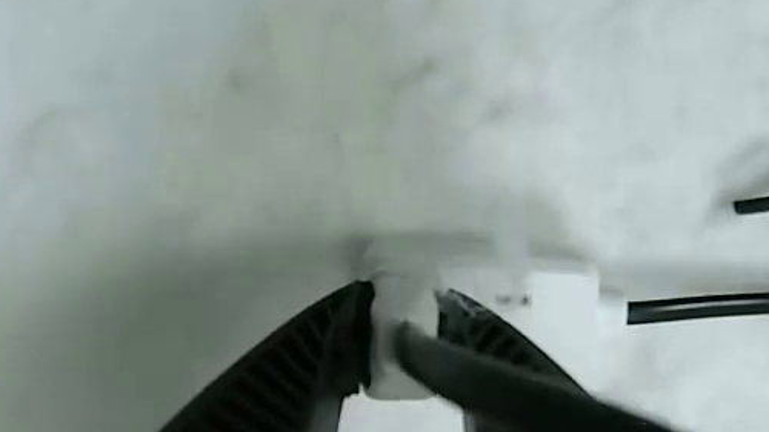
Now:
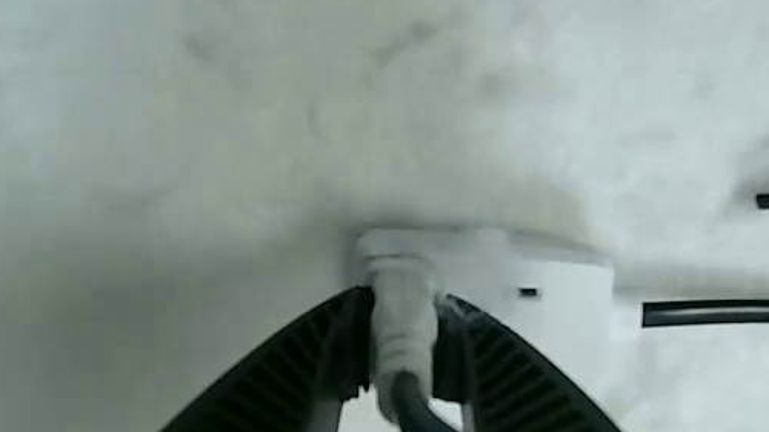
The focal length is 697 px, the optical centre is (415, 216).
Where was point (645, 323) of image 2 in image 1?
[630, 320]
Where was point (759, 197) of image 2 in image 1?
[736, 203]
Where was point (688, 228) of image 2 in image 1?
[672, 234]
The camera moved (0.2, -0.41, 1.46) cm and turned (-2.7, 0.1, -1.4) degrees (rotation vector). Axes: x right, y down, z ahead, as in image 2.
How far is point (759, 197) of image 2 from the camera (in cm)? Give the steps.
Match in image 1: (736, 203)
Lens distortion: small
Corrected for the turn = (736, 203) rotated by (2.7, -0.1, 1.4) degrees = (736, 178)
Shift in x = 736 - 759 = -23 px
Pixels from centre = 736 - 415 = 321 px
Depth = (focal length * move right - pixels from centre * move ahead) / shift = (697 * 0.2 - 321 * 1.46) / (-23) = (139.4 - 468.66) / (-23) = -329.26 / (-23) = 14.3 cm
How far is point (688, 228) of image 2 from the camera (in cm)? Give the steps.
Match in image 1: (672, 234)
Lens distortion: small
Corrected for the turn = (672, 234) rotated by (2.7, -0.1, 1.4) degrees = (670, 207)
Shift in y = 207 - 228 = -21 px
Pixels from centre = 207 - 216 = -9 px
Depth = (focal length * move down - pixels from centre * move ahead) / shift = (697 * (-0.41) - (-9) * 1.46) / (-21) = (-285.77 - (-13.14)) / (-21) = -272.63 / (-21) = 13.0 cm
